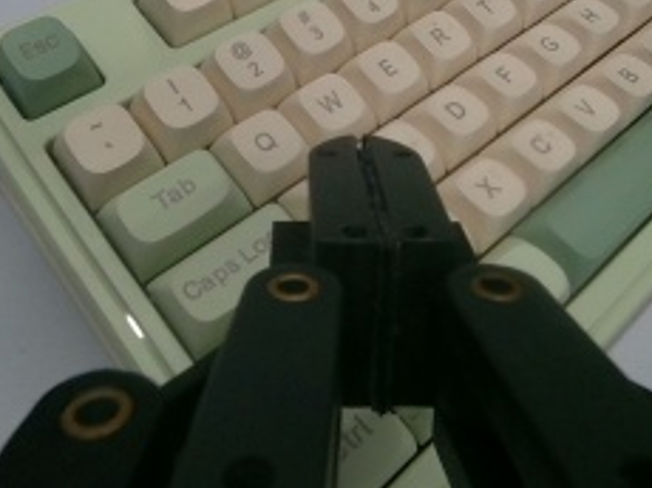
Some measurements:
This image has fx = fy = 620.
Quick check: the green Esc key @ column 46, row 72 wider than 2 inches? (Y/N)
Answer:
N
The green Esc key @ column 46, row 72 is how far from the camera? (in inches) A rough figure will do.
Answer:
About 5 inches.
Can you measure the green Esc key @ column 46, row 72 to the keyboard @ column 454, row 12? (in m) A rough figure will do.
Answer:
The distance is about 0.10 metres.
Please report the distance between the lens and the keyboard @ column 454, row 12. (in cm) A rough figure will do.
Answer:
About 17 centimetres from the camera.
